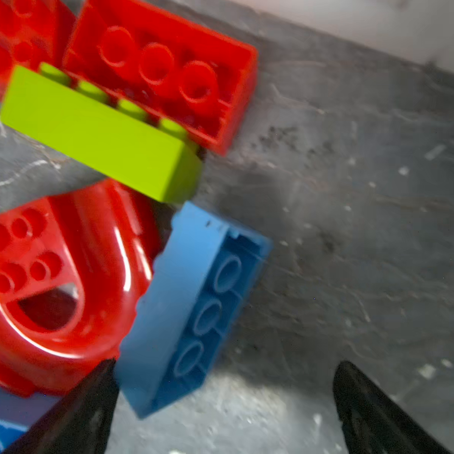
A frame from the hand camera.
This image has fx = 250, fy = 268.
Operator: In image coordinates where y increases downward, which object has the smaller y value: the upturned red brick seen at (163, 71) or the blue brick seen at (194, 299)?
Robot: the upturned red brick
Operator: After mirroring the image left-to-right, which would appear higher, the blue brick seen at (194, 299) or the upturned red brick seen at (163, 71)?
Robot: the upturned red brick
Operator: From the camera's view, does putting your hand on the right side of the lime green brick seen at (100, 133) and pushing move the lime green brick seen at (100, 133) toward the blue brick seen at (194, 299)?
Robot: no
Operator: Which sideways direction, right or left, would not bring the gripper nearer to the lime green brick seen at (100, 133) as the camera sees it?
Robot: right
